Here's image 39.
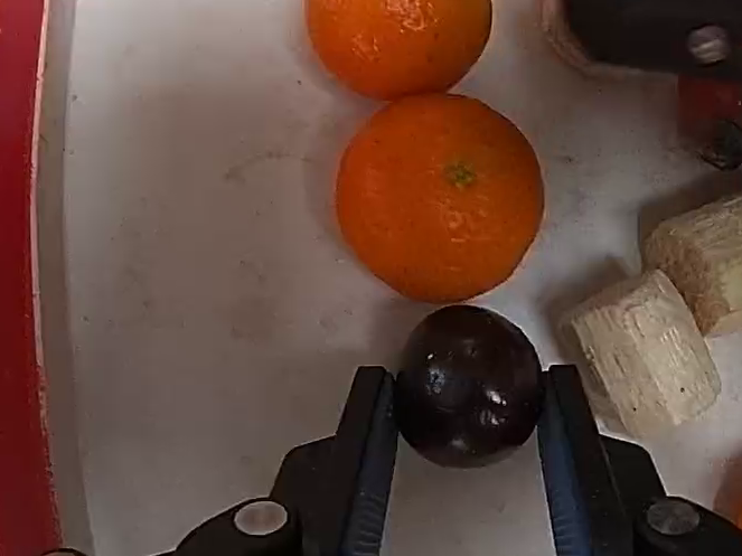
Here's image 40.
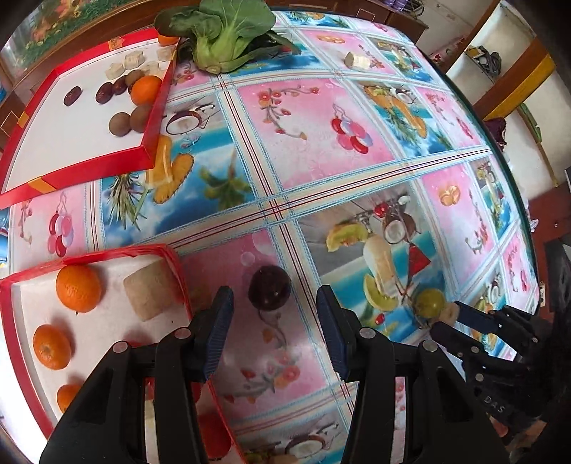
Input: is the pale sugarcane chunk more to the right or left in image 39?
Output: Right.
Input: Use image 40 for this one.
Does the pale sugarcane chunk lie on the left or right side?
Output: Left.
